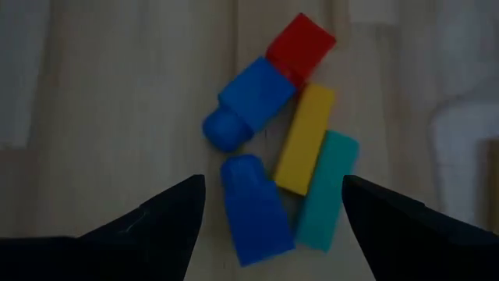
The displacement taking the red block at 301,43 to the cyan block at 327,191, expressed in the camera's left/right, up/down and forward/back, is 0.6 inches to the right, 3.8 inches down and 0.1 inches back.
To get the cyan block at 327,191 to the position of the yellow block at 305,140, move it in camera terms 0.5 inches to the left, 1.3 inches up and 0.1 inches forward.
